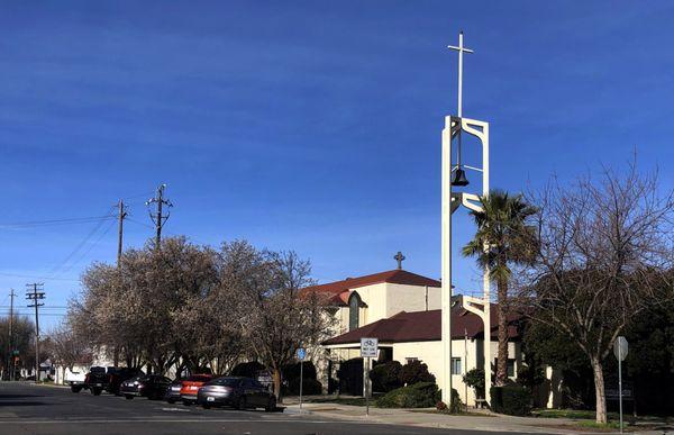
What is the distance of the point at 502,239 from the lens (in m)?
28.8

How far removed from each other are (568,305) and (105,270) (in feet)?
114

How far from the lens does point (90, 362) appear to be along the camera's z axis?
217ft

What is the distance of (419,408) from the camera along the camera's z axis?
31.8m

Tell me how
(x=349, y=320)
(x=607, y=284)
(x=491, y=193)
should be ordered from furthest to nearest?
(x=349, y=320) > (x=491, y=193) > (x=607, y=284)

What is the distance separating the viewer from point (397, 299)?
52219 millimetres

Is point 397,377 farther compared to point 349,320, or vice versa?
point 349,320

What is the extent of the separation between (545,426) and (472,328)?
1296cm

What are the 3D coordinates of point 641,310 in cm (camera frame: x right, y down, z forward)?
(1113, 340, 2555)

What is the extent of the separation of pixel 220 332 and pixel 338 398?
29.2 ft

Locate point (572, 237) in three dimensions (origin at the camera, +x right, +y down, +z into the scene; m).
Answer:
(8.24, 0.71, 24.52)

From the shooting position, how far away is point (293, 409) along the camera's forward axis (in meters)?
31.8

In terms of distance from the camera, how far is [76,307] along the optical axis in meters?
51.0

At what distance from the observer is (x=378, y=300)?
5262 centimetres

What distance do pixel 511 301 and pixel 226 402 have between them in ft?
41.9

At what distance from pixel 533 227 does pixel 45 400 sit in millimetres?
24172

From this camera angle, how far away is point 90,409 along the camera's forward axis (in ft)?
85.9

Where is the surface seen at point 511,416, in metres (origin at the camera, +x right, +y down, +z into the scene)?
(7.12, 8.10, 28.52)

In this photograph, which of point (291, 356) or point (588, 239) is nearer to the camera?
point (588, 239)

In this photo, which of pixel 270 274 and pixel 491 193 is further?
pixel 270 274

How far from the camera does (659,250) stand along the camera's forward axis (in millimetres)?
23500

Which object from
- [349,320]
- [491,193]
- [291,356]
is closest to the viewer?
[491,193]

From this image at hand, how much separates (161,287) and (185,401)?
13.7 metres
